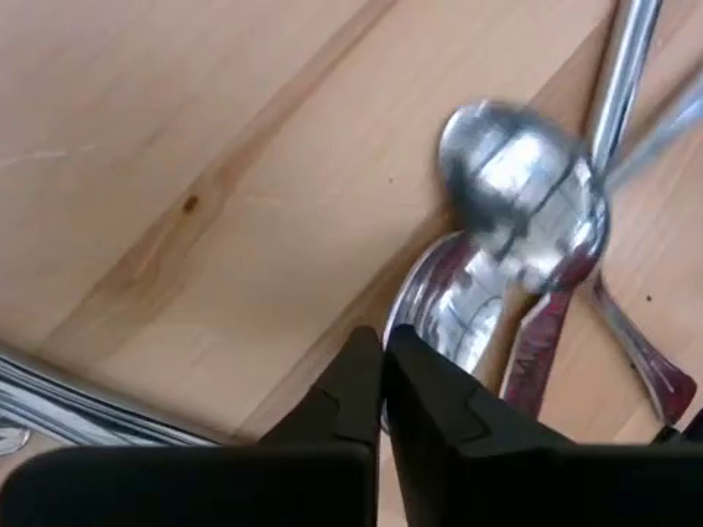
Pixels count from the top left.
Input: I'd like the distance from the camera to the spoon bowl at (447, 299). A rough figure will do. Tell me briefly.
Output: From the lens, the spoon bowl at (447, 299) is about 12cm away.
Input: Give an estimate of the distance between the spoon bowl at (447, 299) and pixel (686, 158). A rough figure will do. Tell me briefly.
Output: The 3D distance between the spoon bowl at (447, 299) and pixel (686, 158) comes to 10cm.
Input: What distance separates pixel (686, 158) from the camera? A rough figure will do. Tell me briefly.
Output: The z-distance from the camera to pixel (686, 158) is 15cm.
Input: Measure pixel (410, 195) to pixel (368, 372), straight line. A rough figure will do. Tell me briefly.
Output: Straight-line distance, pixel (410, 195) to pixel (368, 372): 5cm.
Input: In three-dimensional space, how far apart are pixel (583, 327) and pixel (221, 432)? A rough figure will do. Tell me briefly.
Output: Between pixel (583, 327) and pixel (221, 432), the distance is 12cm.
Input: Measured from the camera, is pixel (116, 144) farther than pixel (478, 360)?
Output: no
